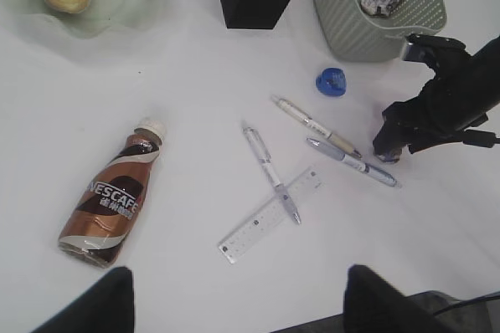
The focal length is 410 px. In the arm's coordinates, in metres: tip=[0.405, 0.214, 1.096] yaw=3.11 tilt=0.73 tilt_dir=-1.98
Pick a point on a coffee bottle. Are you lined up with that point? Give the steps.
Coffee bottle: at (114, 202)
Spot straight below the gripper: (134, 307)
Gap right in the image ≈ -0.031 m
Gap up in the image ≈ 0.096 m
Image right, in the arm's axes = (cos(yaw), sin(yaw)) = (cos(3.11), sin(3.11)) = (-1.000, 0.032)
Image up, in the arm's axes = (-sin(yaw), cos(yaw)) = (-0.032, -1.000)
Move = gap right · image right + gap up · image up = -0.031 · (-1.000, 0.032) + 0.096 · (-0.032, -1.000) = (0.028, -0.097) m
New position = tip + move = (0.405, 0.214) + (0.028, -0.097) = (0.433, 0.117) m
Length of the move = √(0.028² + (-0.097)²) = 0.101 m
Lined up (within 0.02 m)? 0.101 ≥ 0.02, so no
